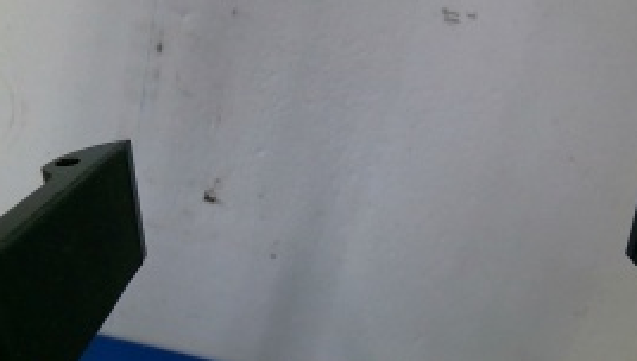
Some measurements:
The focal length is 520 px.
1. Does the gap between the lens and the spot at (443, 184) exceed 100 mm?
yes
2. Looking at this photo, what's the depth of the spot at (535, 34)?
around 23.4 cm
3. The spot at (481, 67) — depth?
around 23.8 cm
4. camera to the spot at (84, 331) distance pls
around 8.1 cm
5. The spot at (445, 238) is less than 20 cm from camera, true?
no
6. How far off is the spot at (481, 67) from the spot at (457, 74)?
around 1.2 cm
